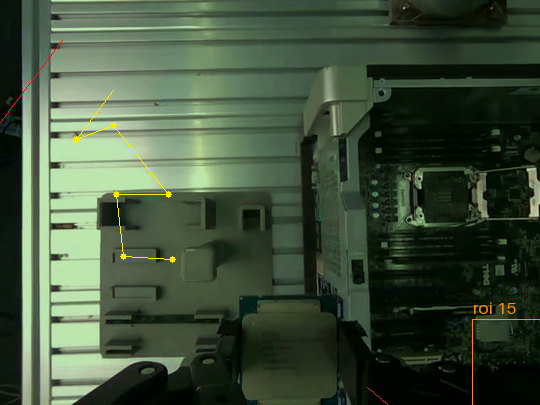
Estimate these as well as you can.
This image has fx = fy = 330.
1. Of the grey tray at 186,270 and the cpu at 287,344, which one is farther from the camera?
grey tray
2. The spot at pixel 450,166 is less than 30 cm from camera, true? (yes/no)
no
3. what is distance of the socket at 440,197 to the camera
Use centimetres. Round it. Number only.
42
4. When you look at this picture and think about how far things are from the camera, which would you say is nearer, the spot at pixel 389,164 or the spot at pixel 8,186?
spot at pixel 389,164
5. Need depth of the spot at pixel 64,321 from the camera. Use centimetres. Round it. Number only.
43
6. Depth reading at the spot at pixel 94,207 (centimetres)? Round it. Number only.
43
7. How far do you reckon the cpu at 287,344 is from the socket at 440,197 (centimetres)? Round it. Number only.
35
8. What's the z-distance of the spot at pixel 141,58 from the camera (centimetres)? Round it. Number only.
44
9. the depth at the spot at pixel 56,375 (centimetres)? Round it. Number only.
42
